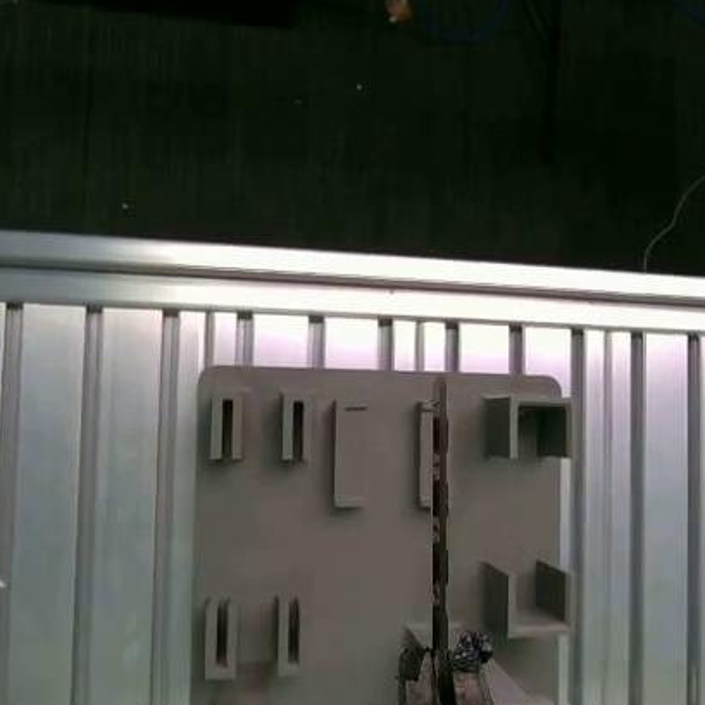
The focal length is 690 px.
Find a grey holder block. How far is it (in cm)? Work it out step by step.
Pixel: (514, 617)
Edge pixels: (483, 599), (571, 599)
Apparent span = 571 - 483 = 88 px
Real span ≈ 4.8 cm
Distance = focal length * real span / apparent span = 690 * 4.8 / 88 = 37.6 cm
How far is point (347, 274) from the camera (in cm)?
38.7
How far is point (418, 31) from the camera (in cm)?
124.8
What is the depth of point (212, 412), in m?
0.341
